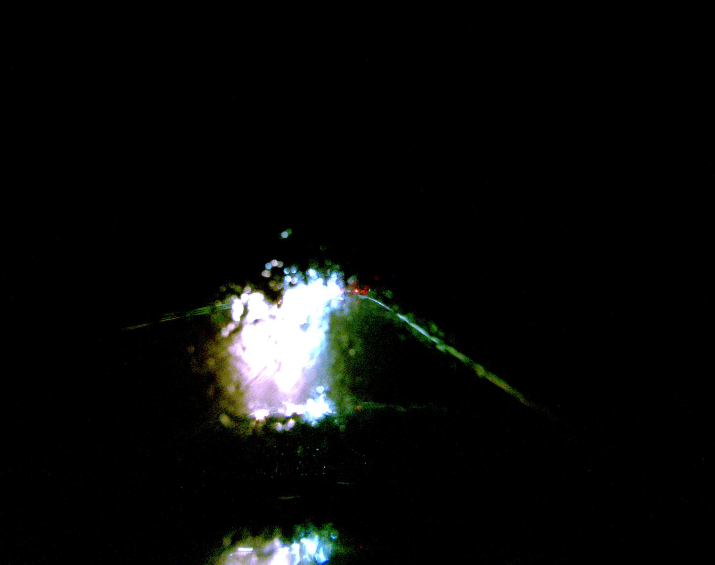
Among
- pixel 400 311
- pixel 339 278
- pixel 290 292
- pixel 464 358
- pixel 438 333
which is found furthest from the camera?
pixel 339 278

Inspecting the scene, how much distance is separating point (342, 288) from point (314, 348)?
57.5 ft

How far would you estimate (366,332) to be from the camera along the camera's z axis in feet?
33.3

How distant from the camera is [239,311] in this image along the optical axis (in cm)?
1737

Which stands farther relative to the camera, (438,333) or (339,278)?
(339,278)

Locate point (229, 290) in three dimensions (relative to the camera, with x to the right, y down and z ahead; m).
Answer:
(-5.57, 0.34, 13.64)

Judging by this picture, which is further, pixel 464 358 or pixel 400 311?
pixel 400 311

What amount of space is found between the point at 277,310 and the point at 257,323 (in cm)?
104

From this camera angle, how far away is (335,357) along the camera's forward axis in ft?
22.3

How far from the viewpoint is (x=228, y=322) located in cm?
1381

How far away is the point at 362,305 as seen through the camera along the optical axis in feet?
82.6

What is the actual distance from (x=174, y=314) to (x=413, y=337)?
7.78m

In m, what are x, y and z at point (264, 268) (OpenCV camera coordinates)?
(-12.45, -1.88, 41.88)

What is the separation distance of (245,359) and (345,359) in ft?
6.92

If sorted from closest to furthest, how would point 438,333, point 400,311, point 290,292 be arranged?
point 438,333 → point 290,292 → point 400,311

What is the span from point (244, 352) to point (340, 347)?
2.31 metres

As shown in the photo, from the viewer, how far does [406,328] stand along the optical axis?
1096cm

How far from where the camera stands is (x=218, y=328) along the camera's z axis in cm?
1186

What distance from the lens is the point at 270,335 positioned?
14073mm

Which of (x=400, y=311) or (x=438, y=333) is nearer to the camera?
(x=438, y=333)

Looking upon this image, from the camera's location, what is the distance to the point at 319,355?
22.1 feet

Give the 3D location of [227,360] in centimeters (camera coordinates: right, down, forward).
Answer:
(-280, 166, 675)

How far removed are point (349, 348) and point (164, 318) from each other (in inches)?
253
